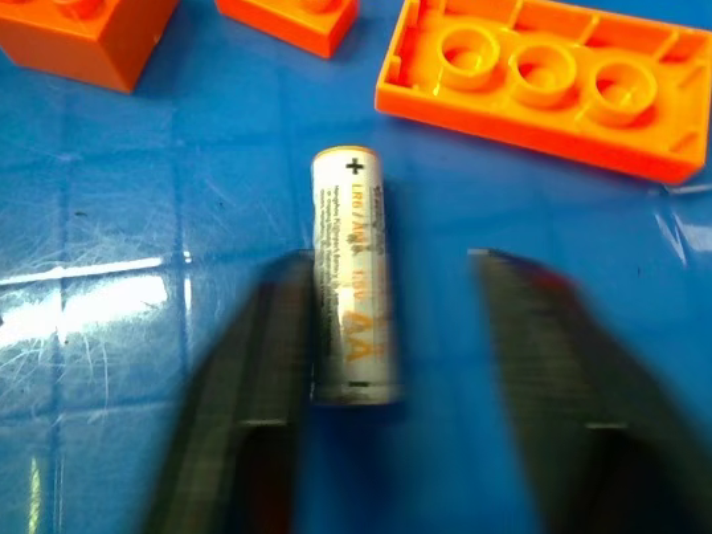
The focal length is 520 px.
the battery measured width ... 0.014 m
the battery distance from lens ... 0.094 m
the battery estimated length ... 0.049 m
